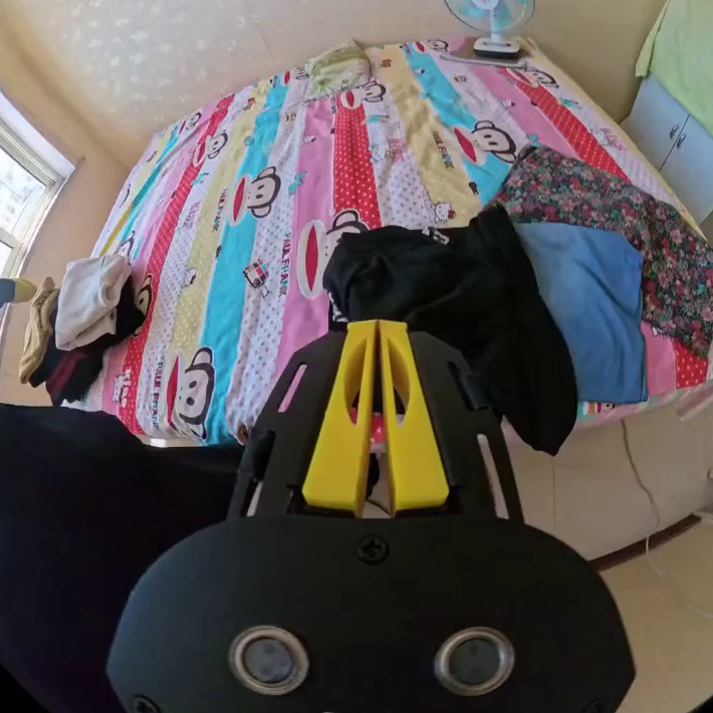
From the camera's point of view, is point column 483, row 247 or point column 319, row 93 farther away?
Point column 319, row 93 is further away.

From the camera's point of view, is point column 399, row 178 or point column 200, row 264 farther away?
Point column 200, row 264 is further away.

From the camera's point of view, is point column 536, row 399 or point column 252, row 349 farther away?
Point column 252, row 349 is further away.

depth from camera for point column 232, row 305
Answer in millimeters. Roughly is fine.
The depth is 554mm.

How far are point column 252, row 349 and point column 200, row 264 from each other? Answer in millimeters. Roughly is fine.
I'd say 306mm.

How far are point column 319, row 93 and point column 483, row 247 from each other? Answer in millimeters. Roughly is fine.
About 903mm.

